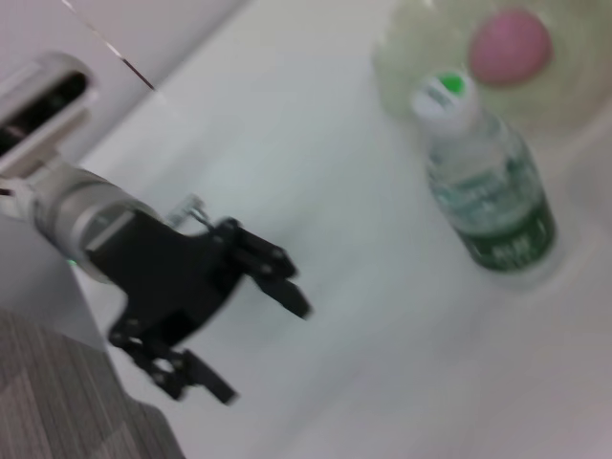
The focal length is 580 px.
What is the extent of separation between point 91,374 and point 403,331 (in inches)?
54.07

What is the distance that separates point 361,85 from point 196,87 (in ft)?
0.856

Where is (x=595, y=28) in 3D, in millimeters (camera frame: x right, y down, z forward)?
(224, -160, 462)

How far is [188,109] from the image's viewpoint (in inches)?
29.20

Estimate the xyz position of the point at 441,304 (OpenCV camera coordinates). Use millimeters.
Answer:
(94, 54, 426)

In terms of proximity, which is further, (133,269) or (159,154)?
(159,154)

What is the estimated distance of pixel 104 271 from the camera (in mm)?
338

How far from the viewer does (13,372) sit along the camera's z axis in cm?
176.4

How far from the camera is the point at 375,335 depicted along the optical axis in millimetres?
439

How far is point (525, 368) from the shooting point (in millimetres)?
373

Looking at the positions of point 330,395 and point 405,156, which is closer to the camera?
point 330,395

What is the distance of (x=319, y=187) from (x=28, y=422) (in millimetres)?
1443

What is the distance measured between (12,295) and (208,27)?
493 millimetres

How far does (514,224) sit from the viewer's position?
34.4cm

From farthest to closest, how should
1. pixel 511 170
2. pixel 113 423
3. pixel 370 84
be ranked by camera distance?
1. pixel 113 423
2. pixel 370 84
3. pixel 511 170

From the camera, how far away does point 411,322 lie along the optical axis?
429 mm

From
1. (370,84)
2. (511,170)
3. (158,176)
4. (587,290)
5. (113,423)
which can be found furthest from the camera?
(113,423)

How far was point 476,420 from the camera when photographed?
1.219 feet

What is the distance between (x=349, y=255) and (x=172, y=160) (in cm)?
30.7

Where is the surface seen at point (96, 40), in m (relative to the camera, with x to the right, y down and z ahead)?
(-0.280, -0.246, 0.757)

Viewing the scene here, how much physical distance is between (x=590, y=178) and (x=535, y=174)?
0.107 metres

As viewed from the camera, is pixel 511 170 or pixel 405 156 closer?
pixel 511 170

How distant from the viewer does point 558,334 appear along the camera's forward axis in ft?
1.228
